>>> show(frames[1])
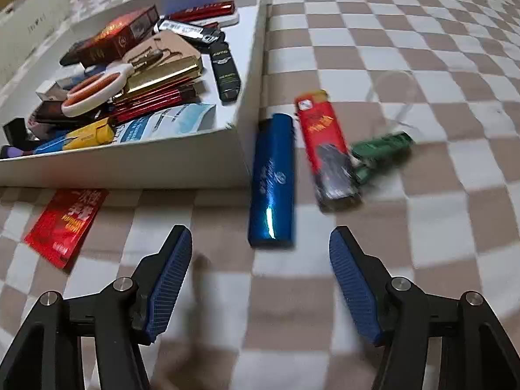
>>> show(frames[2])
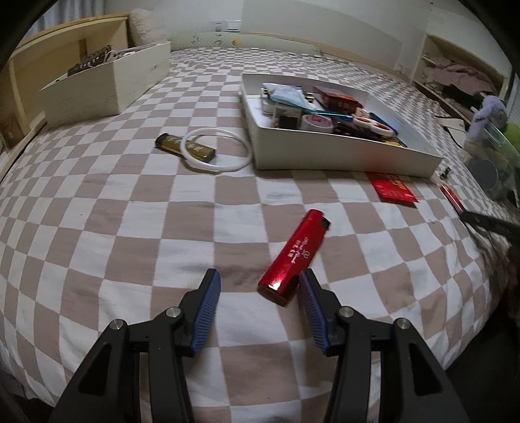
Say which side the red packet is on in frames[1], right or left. left
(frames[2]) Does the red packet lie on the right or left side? right
